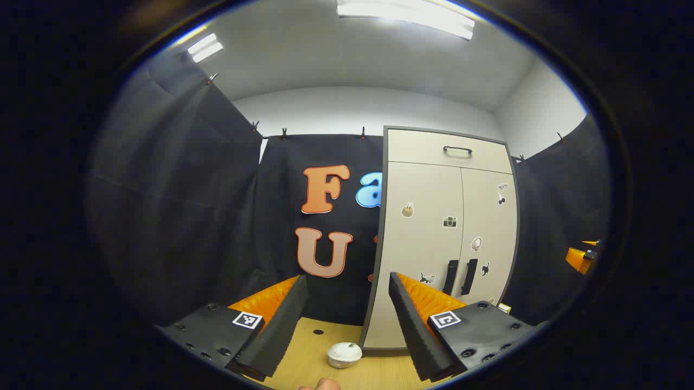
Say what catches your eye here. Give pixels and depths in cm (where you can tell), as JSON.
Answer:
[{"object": "dark handle", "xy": [457, 149], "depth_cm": 52.8}, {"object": "pale shoe cabinet", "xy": [434, 227], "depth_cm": 47.7}, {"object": "small white lidded tub", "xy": [344, 355]}, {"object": "wooden floor", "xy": [314, 346]}]

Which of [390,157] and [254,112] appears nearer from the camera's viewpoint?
[390,157]

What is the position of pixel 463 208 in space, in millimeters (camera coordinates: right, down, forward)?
(382, 42, 469)

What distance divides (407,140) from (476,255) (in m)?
0.517

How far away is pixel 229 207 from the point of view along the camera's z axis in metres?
0.724

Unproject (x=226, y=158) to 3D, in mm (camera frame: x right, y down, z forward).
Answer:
(-594, -220, 692)

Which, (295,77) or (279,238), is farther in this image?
(295,77)

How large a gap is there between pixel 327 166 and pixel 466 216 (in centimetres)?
82.4

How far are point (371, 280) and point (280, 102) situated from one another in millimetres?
2682

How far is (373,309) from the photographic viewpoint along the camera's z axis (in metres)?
0.450

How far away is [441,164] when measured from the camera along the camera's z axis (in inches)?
20.67

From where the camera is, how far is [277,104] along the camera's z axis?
2.065 m

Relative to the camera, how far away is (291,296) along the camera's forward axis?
0.340ft

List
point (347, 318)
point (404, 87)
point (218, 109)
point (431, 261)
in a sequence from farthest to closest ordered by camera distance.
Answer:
point (404, 87), point (347, 318), point (218, 109), point (431, 261)

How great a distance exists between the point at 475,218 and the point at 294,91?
9.087ft

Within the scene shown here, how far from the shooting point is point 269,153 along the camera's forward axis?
3.544 feet

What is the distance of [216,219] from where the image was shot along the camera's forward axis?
61.5 centimetres

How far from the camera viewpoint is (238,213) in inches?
31.27
